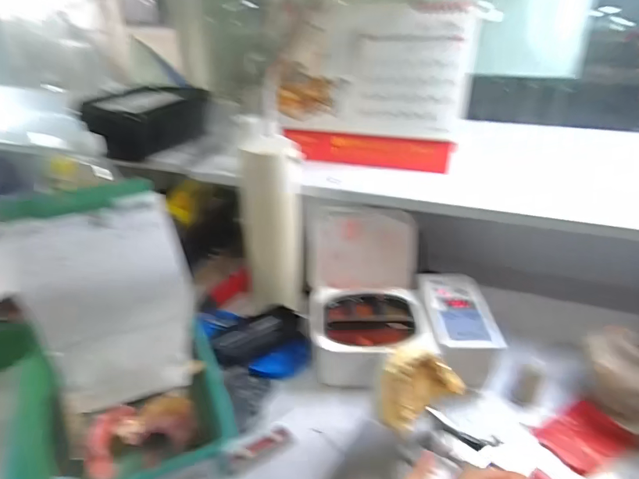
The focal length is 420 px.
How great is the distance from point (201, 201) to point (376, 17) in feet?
1.190

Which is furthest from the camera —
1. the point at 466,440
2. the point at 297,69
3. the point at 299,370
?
the point at 297,69

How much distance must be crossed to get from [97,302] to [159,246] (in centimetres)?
8.3

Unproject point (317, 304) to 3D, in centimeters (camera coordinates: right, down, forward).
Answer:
(-0.3, 7.7, 49.4)

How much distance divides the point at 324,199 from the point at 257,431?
26.9 cm

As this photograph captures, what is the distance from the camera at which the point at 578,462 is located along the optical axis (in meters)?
0.387

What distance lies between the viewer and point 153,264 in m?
0.429

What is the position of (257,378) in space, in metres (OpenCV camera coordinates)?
(-0.068, 0.152, 0.461)

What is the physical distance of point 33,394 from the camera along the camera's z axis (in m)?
0.387

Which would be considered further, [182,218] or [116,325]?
[182,218]

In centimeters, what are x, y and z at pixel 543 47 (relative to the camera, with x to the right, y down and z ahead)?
(29.4, -25.4, 56.7)

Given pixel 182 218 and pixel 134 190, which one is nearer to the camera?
pixel 134 190

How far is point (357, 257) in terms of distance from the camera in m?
0.534

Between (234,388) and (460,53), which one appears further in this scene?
(460,53)

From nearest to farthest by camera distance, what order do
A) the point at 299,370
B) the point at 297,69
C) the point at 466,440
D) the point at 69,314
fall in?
the point at 466,440 → the point at 69,314 → the point at 299,370 → the point at 297,69

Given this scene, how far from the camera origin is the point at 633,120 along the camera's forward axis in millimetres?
583

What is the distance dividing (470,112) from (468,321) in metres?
0.464

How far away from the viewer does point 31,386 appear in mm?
388

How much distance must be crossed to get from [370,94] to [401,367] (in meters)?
0.349

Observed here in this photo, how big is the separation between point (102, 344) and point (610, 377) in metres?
0.498

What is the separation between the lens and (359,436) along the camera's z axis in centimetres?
39.8

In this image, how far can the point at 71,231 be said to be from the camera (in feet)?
1.331

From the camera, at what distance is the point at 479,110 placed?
760mm
